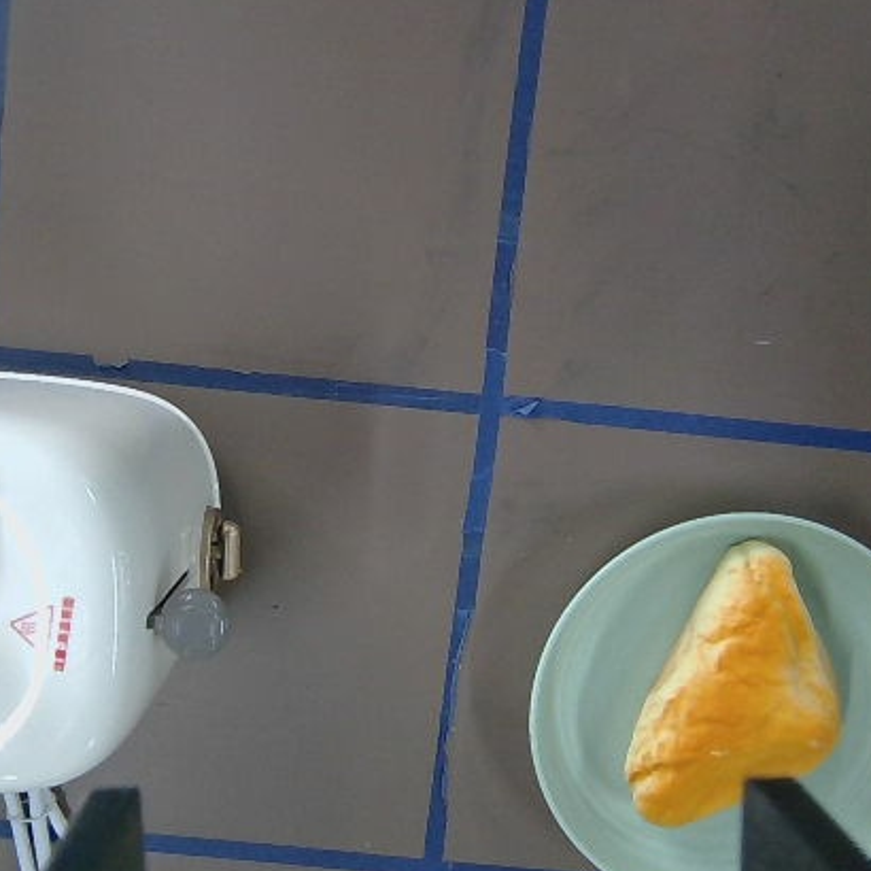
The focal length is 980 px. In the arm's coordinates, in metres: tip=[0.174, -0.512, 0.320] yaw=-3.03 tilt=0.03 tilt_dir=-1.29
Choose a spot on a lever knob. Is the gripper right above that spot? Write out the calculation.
Lever knob: pixel (190, 621)
Going straight down, the gripper lands at: (391, 524)
Error right in the picture ≈ -0.072 m
Error up in the picture ≈ -0.010 m
Picture right, in the arm's axes = (cos(yaw), sin(yaw)) = (cos(-3.03), sin(-3.03)) = (-0.994, -0.111)
Picture up, in the arm's axes = (-sin(yaw), cos(yaw)) = (0.111, -0.994)
Move = error right × picture right + error up × picture up = -0.072 × (-0.994, -0.111) + (-0.010) × (0.111, -0.994) = (0.070, 0.018) m
New position = tip + move = (0.174, -0.512) + (0.070, 0.018) = (0.244, -0.494) m
Distance to move = √(0.070² + 0.018²) = 0.072 m
Lined up (within 0.02 m)? 0.072 ≥ 0.02, so no
